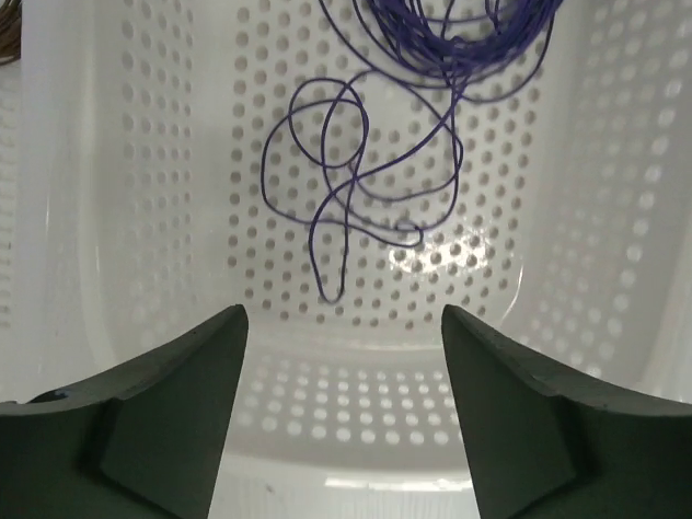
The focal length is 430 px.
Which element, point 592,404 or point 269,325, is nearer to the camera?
point 592,404

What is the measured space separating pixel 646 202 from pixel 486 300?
0.330 feet

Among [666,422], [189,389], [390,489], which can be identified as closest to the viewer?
[666,422]

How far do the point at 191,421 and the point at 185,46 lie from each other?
0.609 ft

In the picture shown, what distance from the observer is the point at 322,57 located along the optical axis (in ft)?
0.763

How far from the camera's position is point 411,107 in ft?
0.780

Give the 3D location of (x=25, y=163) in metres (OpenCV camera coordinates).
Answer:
(-0.105, -0.031, 0.140)

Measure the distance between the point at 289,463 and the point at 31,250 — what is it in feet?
0.423

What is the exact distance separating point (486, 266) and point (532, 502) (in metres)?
0.187

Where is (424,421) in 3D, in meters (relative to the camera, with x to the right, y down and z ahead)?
(0.039, 0.081, 0.215)

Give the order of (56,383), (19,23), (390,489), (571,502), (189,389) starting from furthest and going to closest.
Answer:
(19,23), (390,489), (56,383), (189,389), (571,502)

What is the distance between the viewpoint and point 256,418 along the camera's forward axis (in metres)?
0.202

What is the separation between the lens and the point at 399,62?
23.0 centimetres

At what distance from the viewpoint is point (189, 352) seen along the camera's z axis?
0.100m

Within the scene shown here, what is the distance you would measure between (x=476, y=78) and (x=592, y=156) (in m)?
0.074

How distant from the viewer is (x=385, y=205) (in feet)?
0.810

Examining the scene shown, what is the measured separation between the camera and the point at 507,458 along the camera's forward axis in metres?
0.090

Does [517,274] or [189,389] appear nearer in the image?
[189,389]

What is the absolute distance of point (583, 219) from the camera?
0.731ft

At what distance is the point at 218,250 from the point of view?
0.247 meters

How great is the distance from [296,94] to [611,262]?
0.180m

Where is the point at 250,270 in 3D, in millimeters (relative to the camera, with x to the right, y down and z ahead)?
(-56, 7, 251)

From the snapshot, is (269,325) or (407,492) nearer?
(407,492)
